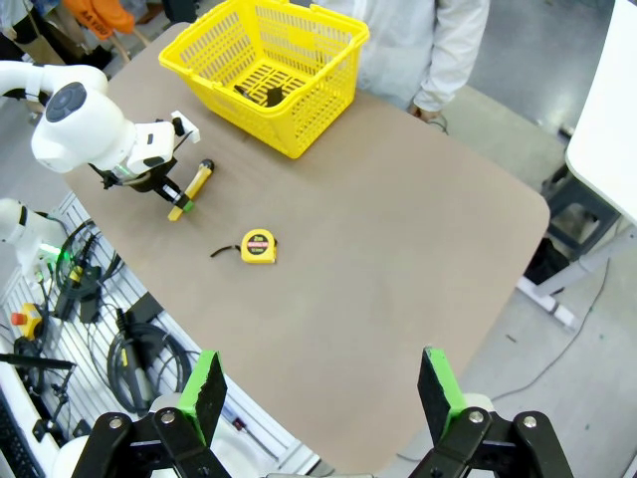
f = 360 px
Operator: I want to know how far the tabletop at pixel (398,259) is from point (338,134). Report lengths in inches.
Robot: 11.0 inches
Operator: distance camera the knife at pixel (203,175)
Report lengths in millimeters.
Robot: 692 millimeters
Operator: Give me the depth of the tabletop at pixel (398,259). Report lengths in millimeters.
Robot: 589 millimeters
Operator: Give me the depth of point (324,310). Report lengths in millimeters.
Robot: 578 millimeters
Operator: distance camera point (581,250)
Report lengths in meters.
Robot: 1.282 meters
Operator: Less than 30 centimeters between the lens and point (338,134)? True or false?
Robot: false
